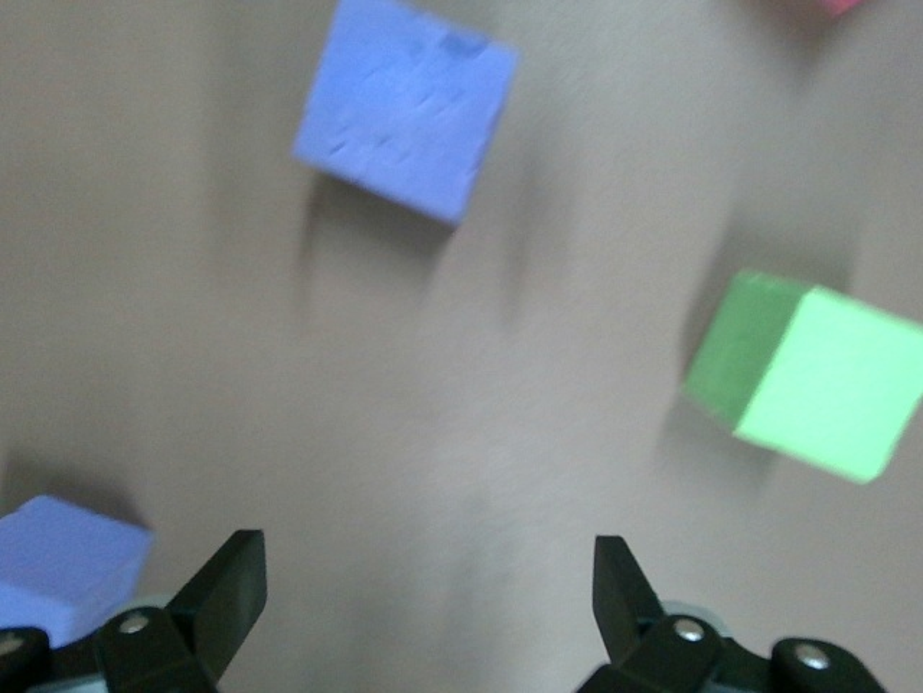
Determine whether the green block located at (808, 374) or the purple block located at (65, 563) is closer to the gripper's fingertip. green block
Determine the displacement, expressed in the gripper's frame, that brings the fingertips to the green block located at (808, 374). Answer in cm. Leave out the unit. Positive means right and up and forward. 13.9, 5.0, 4.9
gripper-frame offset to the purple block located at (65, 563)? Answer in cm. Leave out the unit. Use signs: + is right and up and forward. -17.4, -4.3, 8.7
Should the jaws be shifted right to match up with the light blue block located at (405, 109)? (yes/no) no
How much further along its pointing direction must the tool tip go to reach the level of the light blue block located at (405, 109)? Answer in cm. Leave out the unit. 3.7
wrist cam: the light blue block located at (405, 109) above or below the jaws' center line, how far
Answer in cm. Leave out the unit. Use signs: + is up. 14.2
